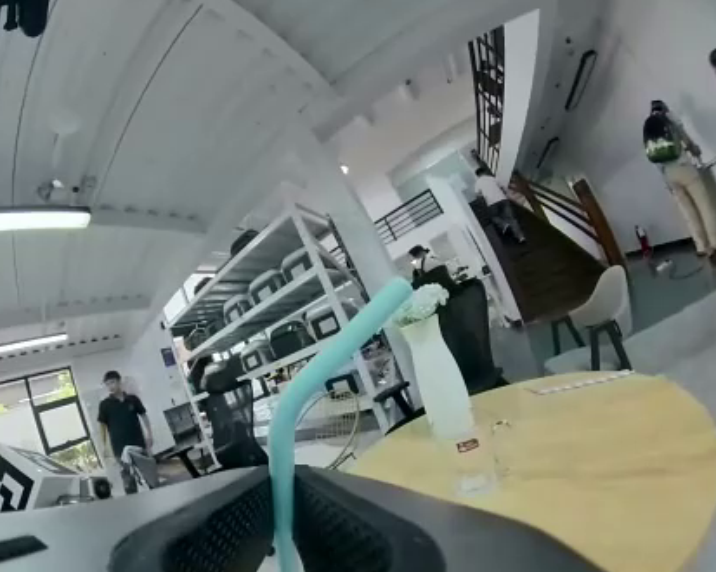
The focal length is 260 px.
Along the viewing direction, how far away is the spot at (437, 233)?
6.60 m.
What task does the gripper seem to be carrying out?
Holding or moving a teal straw
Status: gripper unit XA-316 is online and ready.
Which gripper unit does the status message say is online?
The status message says gripper unit XA-316 is online.
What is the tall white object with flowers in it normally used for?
Holding flowers
What's the distance to the straw seen at (290, 470) from the camera position?
0.08 m.
Measure how far the straw seen at (290, 470) and the spot at (437, 233) are from each other.
6.94 m.
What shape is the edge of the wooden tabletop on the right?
Rounded
So how far away from us is the spot at (448, 342) in this picture?
1.38 m.
